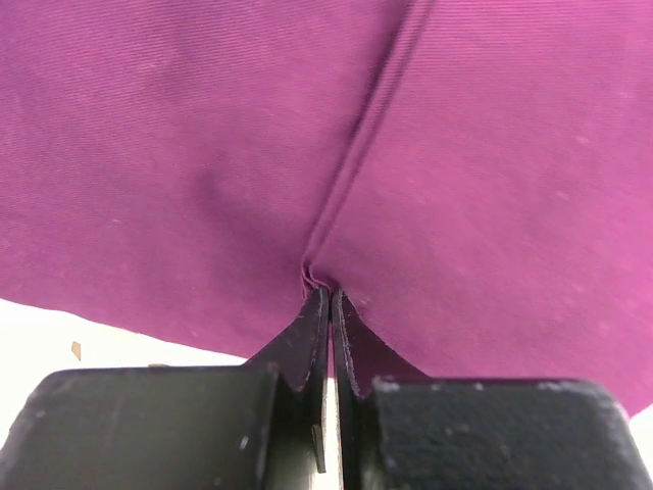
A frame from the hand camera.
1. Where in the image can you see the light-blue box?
I don't see the light-blue box anywhere in the frame.
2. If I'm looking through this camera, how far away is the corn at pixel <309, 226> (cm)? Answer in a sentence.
I can't see the corn here.
